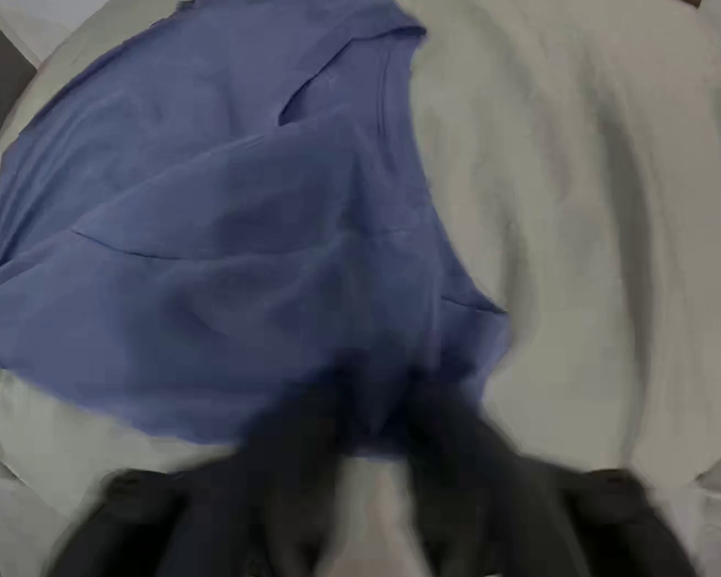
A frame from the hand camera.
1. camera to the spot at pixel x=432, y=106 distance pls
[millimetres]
141
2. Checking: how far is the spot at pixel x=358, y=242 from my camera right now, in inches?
5.1
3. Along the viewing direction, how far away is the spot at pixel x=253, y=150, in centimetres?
14.1
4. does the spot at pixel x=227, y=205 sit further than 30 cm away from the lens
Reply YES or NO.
NO
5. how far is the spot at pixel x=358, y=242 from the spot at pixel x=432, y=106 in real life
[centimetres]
8.4
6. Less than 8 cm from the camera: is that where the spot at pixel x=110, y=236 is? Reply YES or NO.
NO
